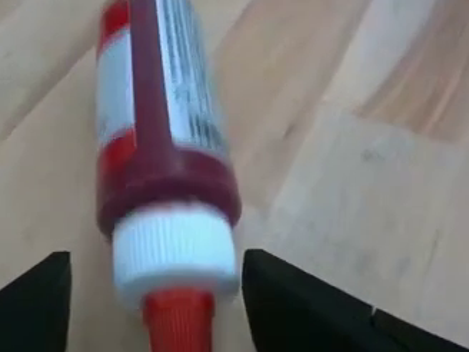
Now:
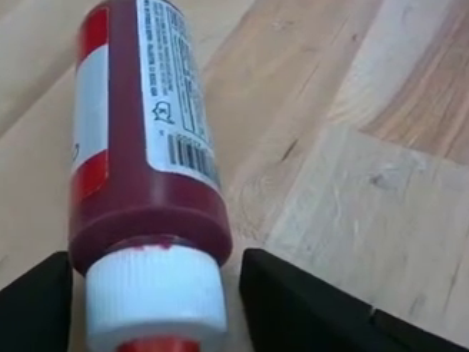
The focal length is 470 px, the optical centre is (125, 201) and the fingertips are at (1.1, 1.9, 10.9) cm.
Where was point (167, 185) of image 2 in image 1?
[187, 156]
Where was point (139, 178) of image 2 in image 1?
[163, 149]
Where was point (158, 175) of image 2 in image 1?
[179, 147]
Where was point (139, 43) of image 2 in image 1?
[159, 32]
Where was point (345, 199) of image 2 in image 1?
[339, 172]
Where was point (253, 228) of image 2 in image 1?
[258, 198]
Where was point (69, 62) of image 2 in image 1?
[80, 53]
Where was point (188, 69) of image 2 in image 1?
[200, 56]
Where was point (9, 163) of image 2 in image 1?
[30, 146]
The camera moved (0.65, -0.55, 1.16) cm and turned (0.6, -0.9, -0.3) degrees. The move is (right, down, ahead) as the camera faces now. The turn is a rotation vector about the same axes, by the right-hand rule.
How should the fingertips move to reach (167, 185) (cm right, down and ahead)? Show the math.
In image 1: (187, 156)
Lens distortion: small
Without the rotation = (187, 156) rotated by (-0.6, 0.9, 0.3) degrees = (195, 161)
Disparity in x = 195 − 167 = 28 px
Pixels from centre = 195 − 125 = 70 px
Depth = (focal length × move right − pixels from centre × move ahead) / disparity = (470 × 0.65 − 70 × 1.16) / 28 = (305.5 − 81.2) / 28 = 224.3 / 28 = 8.0 cm
Right of the camera = (x − centre x) × depth / focal length = (167 − 125) × 8.0 / 470 = 0.7 cm
Down from the camera = (y − centre y) × depth / focal length = (185 − 201) × 8.0 / 470 = -0.3 cm
From the fingertips = (right, down, depth) − fingertips = (0.7, -0.3, 8.0) − (1.1, 1.9, 10.9) = (-0.4, -2.2, -2.9) cm
Would closing now pinch that exact spot? no
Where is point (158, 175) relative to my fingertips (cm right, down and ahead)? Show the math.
In image 1: (179, 147)
Lens distortion: small
Without the rotation = (179, 147) rotated by (-0.6, 0.9, 0.3) degrees = (187, 152)
Disparity in x = 187 − 158 = 29 px
Pixels from centre = 187 − 125 = 62 px
Depth = (focal length × move right − pixels from centre × move ahead) / disparity = (470 × 0.65 − 62 × 1.16) / 29 = (305.5 − 71.92) / 29 = 233.58 / 29 = 8.1 cm
Right of the camera = (x − centre x) × depth / focal length = (158 − 125) × 8.1 / 470 = 0.6 cm
Down from the camera = (y − centre y) × depth / focal length = (175 − 201) × 8.1 / 470 = -0.4 cm
From the fingertips = (right, down, depth) − fingertips = (0.6, -0.4, 8.1) − (1.1, 1.9, 10.9) = (-0.5, -2.3, -2.8) cm
Would closing now pinch that exact spot? no
